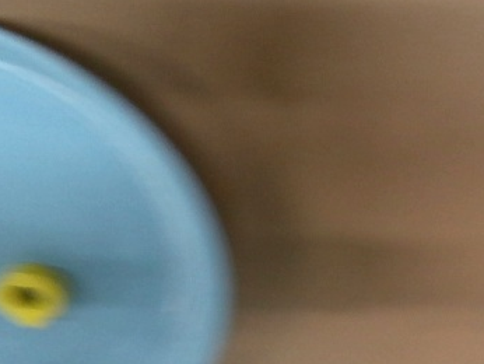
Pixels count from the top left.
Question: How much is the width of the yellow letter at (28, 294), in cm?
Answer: 2.8 centimetres

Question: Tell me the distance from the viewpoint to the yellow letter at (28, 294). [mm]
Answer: 220 millimetres

